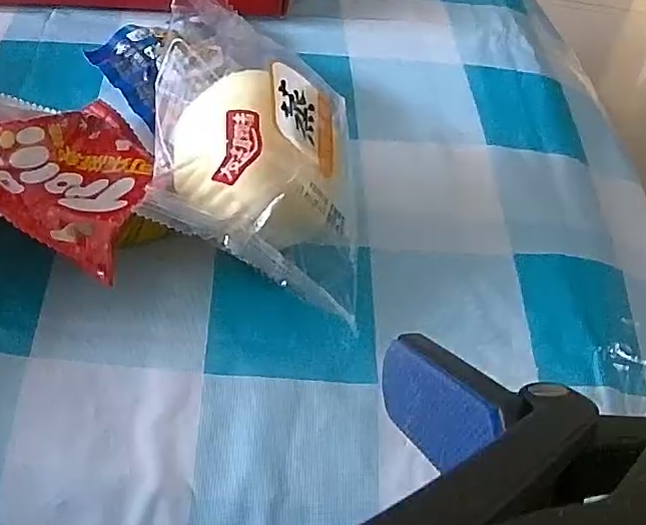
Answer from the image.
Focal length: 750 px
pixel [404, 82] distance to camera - 33.1 centimeters
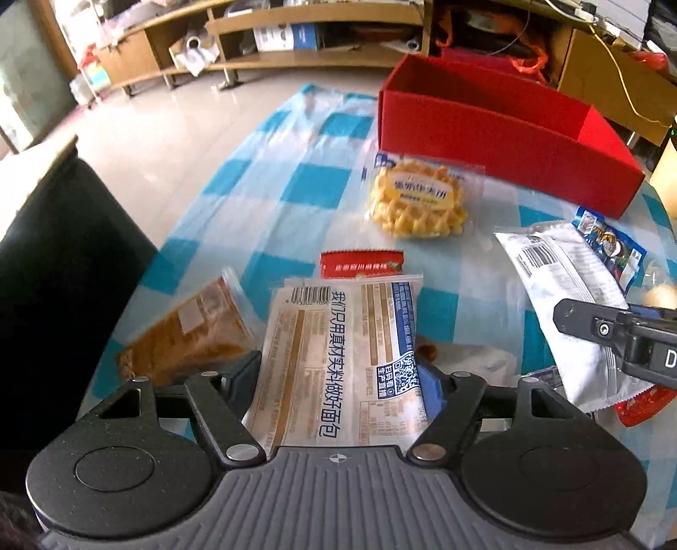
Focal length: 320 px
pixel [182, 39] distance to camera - 86.1 centimeters
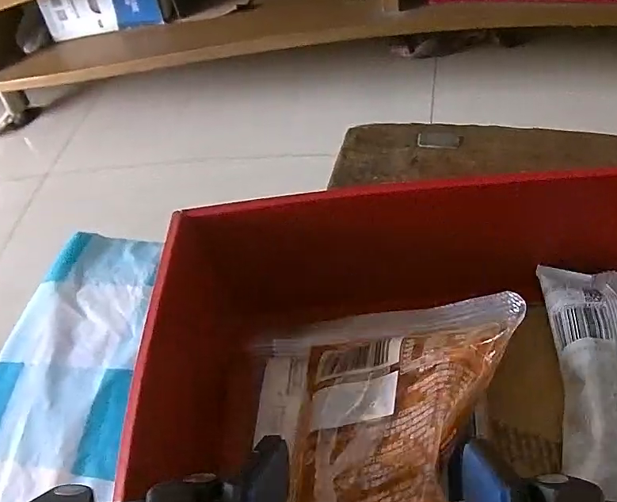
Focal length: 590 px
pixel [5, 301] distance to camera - 70.9 centimeters
